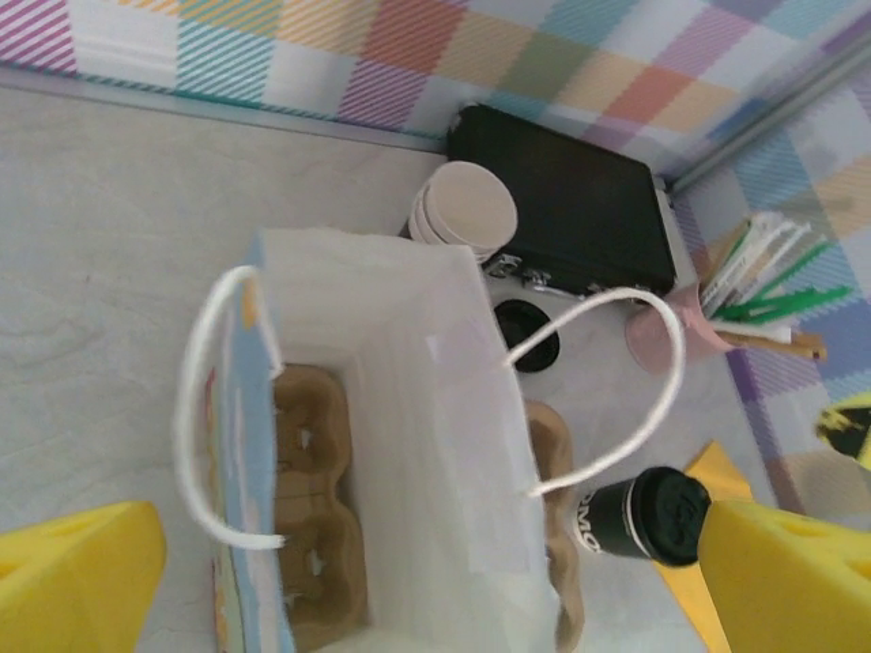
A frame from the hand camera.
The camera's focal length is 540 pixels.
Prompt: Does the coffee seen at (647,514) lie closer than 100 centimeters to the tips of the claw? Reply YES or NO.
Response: YES

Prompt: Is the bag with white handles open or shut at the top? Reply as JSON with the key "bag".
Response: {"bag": "open"}

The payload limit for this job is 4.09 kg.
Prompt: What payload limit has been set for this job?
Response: The payload limit is 4.09 kg.

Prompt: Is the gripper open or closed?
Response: The gripper is open.

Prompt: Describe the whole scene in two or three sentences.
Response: A paper bag with white handles and brown molded cup carriers stand on a pale surface. Around them are a black case, a stack of white cups, a dark cup with a black lid, and a pink container holding pens and other slim items. A colourful checked pattern covers the background, and yellow gripper fingers show at the lower edges.

